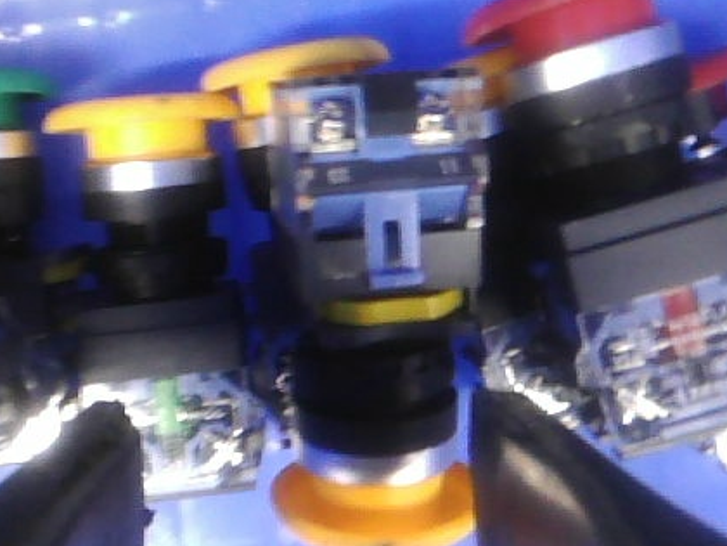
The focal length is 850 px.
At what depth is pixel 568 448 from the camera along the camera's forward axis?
100 millimetres

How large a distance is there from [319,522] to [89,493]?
0.059 metres

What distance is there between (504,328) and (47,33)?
11.9cm

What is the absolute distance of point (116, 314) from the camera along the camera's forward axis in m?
0.161

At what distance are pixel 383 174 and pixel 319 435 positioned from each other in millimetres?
45

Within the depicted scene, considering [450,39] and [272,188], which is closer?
[272,188]

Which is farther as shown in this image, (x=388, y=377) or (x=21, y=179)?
(x=21, y=179)

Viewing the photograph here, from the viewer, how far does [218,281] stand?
169 mm

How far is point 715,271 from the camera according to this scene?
138 millimetres

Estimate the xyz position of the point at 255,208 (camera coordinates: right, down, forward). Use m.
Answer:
(-0.022, -0.013, 0.171)

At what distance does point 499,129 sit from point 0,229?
95mm

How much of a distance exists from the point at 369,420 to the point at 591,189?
52 mm

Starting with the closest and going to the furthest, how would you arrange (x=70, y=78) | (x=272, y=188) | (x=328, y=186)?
(x=328, y=186) < (x=272, y=188) < (x=70, y=78)

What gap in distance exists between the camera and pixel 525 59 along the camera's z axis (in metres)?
0.143

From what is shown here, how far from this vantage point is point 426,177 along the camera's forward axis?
0.129 meters

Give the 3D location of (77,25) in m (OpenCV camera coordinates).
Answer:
(-0.065, -0.056, 0.187)

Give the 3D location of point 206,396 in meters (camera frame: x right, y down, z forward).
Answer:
(-0.031, 0.024, 0.165)

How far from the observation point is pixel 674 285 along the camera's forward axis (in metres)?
0.139

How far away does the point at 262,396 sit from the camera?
0.167 m

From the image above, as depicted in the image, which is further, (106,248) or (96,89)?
(96,89)

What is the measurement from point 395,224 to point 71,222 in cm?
8.0

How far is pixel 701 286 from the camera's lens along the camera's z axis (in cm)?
13.9

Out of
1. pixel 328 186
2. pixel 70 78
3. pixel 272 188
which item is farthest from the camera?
pixel 70 78
